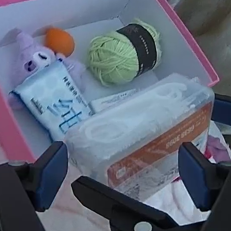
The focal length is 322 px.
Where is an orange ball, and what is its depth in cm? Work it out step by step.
Position in the image: (59, 40)
Endpoints: (44, 36), (74, 47)
Span in the image = sqrt((74 - 44)**2 + (47 - 36)**2) = 32 px
True span ~ 4.7 cm
Depth = focal length * true span / span in the image = 322 * 4.7 / 32 = 47.3 cm
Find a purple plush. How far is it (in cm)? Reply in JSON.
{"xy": [33, 56], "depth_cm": 41.3}
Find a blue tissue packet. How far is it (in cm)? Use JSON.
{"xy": [54, 102], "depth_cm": 39.1}
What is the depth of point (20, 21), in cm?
41.7
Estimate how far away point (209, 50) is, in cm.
80.1
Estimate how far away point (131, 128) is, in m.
0.16
